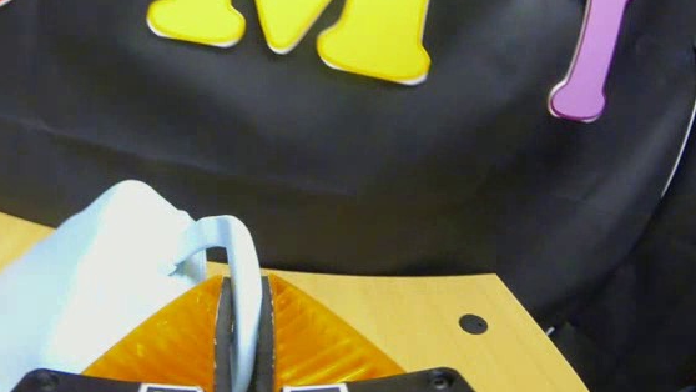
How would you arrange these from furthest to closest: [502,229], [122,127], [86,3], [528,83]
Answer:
[502,229] → [528,83] → [122,127] → [86,3]

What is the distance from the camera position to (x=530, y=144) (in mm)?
557

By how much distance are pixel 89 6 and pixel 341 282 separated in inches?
20.80

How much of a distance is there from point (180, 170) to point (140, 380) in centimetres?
40.6

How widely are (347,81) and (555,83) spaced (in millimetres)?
329

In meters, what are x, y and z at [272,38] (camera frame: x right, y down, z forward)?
(-0.076, -0.189, 0.381)

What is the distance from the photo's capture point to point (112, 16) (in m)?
0.323

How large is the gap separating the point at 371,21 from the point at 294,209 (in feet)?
0.912

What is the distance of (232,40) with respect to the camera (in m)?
0.372

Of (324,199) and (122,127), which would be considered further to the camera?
(324,199)

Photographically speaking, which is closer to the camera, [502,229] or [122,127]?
[122,127]

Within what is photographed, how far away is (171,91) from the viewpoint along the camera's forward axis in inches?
15.17

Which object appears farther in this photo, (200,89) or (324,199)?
(324,199)

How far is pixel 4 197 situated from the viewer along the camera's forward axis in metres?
0.398

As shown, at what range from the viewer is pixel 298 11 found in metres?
0.372

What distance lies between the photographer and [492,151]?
0.543m

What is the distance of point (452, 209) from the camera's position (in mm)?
580

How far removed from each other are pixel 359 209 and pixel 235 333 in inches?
17.01

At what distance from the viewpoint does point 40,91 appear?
341 millimetres

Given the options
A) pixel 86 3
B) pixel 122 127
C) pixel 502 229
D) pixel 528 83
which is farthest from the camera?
pixel 502 229

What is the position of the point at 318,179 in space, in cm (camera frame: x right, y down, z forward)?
(-3.6, -2.3, 49.1)

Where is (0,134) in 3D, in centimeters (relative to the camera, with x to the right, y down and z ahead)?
(-43.1, -6.2, 35.1)
